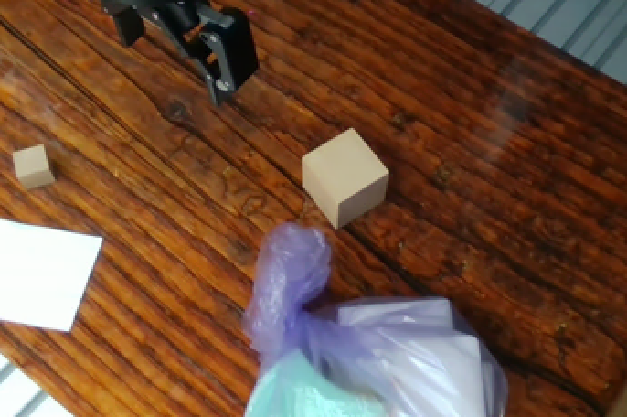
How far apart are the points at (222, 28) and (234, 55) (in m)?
0.026
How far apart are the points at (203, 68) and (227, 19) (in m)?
0.058
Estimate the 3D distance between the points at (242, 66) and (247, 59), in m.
0.006
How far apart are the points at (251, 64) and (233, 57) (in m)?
0.026
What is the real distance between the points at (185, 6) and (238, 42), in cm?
4.2
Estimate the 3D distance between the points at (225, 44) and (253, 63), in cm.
3.9
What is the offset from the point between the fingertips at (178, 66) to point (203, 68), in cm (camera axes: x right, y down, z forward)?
2.9, 0.7, -6.1
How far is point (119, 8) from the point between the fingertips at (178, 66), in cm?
7.3
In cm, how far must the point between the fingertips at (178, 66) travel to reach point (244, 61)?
8.7
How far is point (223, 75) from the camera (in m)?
0.576
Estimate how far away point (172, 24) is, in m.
0.566
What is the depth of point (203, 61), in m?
0.582
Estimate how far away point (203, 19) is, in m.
0.552
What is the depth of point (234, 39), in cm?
55.3
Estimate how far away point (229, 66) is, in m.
0.562
